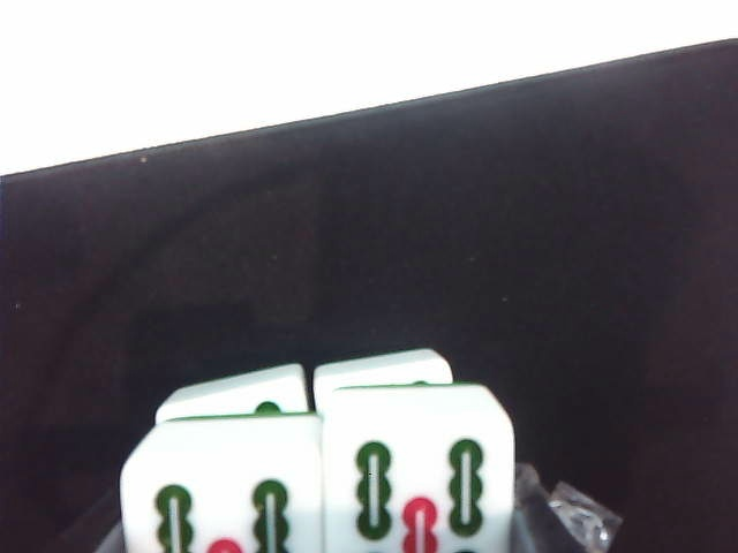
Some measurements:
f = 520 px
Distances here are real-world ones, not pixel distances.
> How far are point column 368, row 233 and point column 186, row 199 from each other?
about 0.048 meters
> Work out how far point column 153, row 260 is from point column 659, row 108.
about 0.146 meters
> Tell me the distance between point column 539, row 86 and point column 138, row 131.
about 0.108 meters
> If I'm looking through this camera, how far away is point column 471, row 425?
about 0.093 meters
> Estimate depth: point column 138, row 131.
about 0.136 meters
